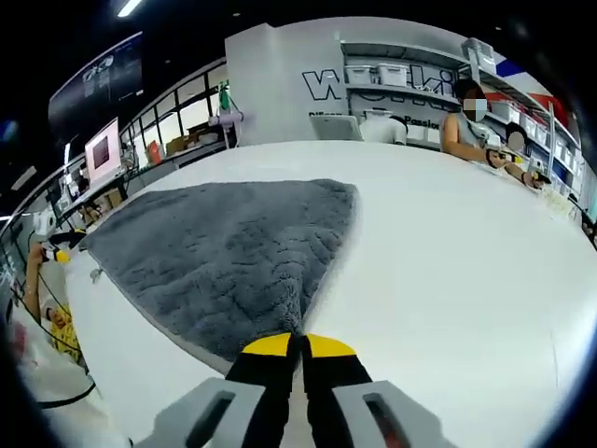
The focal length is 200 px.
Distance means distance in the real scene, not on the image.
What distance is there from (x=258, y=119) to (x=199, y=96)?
1.91 m

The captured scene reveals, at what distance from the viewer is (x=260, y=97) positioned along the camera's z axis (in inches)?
87.74

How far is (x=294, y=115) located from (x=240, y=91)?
0.93m

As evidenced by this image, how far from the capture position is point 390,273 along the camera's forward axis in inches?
6.51

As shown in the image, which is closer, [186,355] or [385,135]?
[186,355]

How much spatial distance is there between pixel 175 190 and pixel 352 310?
1.716 ft

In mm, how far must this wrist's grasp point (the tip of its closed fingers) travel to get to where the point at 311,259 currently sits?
61

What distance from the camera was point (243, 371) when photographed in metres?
0.07

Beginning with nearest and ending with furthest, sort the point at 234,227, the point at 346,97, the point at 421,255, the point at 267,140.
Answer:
the point at 421,255 < the point at 234,227 < the point at 346,97 < the point at 267,140

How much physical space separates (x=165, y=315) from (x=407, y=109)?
2.86 meters

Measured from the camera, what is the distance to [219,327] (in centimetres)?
12.7

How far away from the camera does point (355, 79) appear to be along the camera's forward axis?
1472 millimetres

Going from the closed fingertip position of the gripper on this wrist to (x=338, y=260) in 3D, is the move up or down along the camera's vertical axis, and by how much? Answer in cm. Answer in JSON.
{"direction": "up", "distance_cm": 3.6}

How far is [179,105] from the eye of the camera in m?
3.00

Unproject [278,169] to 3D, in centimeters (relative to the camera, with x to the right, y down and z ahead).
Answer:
(-5.6, -19.0, 50.0)

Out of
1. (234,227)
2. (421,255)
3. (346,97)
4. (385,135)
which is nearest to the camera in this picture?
(421,255)

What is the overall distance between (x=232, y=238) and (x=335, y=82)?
2732mm

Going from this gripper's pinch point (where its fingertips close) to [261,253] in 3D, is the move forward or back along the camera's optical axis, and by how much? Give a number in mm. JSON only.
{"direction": "forward", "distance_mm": 61}

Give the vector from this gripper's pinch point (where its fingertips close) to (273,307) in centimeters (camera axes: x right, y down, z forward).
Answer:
(-3.0, -0.7, 0.8)

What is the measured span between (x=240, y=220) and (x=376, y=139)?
1424mm

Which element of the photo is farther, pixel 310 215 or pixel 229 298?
pixel 310 215

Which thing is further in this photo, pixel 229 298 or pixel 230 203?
pixel 230 203

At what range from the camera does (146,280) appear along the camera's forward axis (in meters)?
0.17

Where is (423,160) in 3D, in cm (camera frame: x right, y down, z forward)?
(43.7, -28.2, 54.7)

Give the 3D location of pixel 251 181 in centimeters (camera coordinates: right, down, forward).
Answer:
(-11.2, -13.8, 43.5)

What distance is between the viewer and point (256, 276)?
16.2cm

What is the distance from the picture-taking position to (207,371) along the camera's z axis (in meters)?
0.10
